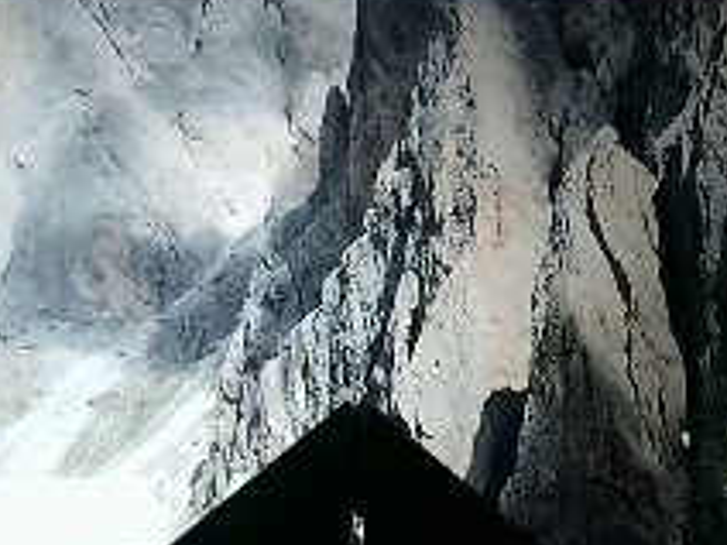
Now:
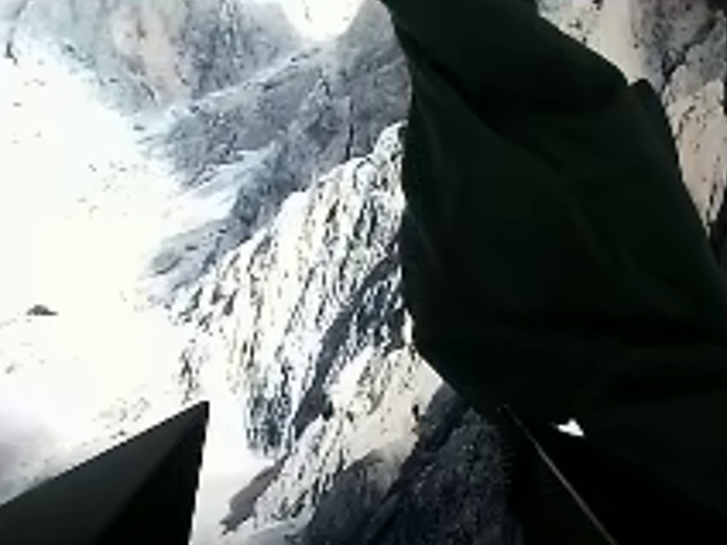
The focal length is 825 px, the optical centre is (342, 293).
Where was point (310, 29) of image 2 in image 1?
[237, 220]
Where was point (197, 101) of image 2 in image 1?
[162, 314]
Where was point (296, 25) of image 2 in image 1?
[224, 222]
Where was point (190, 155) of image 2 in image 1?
[171, 362]
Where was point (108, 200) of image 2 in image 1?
[114, 424]
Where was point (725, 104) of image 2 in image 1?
[620, 146]
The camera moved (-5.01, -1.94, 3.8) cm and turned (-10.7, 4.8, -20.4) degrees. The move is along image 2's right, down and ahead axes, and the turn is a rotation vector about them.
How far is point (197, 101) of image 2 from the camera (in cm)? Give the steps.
Same point in image 1: (162, 314)
Lens distortion: small
Corrected for the turn = (162, 314) rotated by (10.7, -4.8, 20.4) degrees = (117, 81)
Disparity in x = 117 − 197 = -80 px
Pixels from centre = 117 − 342 = -225 px
Depth = (focal length × move right − pixels from centre × move ahead) ÷ disparity = (825 × (-5.01) − (-225) × 3.8) ÷ (-80) = (-4133.25 − (-855)) ÷ (-80) = -3278.25 ÷ (-80) = 41.0 cm
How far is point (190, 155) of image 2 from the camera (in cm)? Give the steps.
Same point in image 1: (171, 362)
Lens distortion: small
Corrected for the turn = (171, 362) rotated by (10.7, -4.8, 20.4) degrees = (111, 132)
Disparity in x = 111 − 190 = -79 px
Pixels from centre = 111 − 342 = -231 px
Depth = (focal length × move right − pixels from centre × move ahead) ÷ disparity = (825 × (-5.01) − (-231) × 3.8) ÷ (-79) = (-4133.25 − (-877.8)) ÷ (-79) = -3255.45 ÷ (-79) = 41.2 cm
